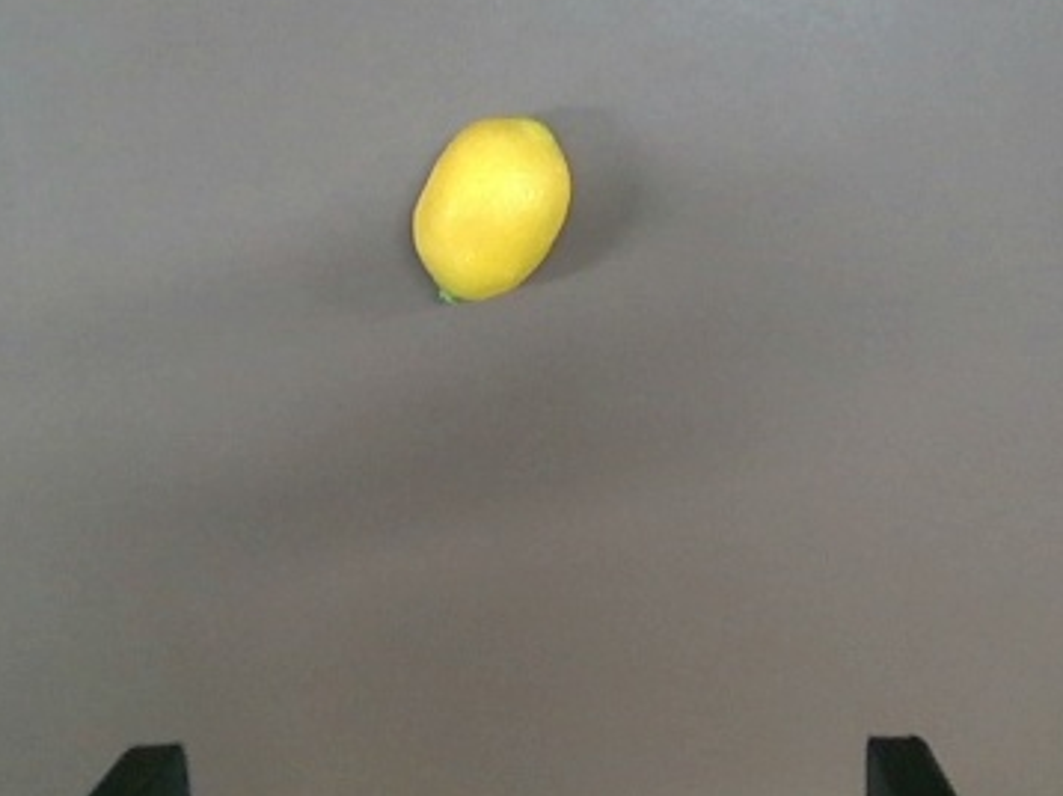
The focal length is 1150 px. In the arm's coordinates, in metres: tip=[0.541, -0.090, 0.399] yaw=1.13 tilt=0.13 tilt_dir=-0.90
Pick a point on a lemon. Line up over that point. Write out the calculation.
Lemon: pixel (491, 212)
Going straight down, the gripper lands at: (624, 266)
Offset right in the picture: about -0.054 m
Offset up in the picture: about 0.035 m
Picture right, in the arm's axes = (cos(yaw), sin(yaw)) = (cos(1.13), sin(1.13)) = (0.427, 0.904)
Picture up, in the arm's axes = (-sin(yaw), cos(yaw)) = (-0.904, 0.427)
Move = offset right * picture right + offset up * picture up = -0.054 * (0.427, 0.904) + 0.035 * (-0.904, 0.427) = (-0.055, -0.034) m
New position = tip + move = (0.541, -0.090) + (-0.055, -0.034) = (0.486, -0.124) m
Distance to move = sqrt((-0.055)^2 + (-0.034)^2) = 0.065 m
Already lined up (within 0.02 m)? 0.065 >= 0.02, so no
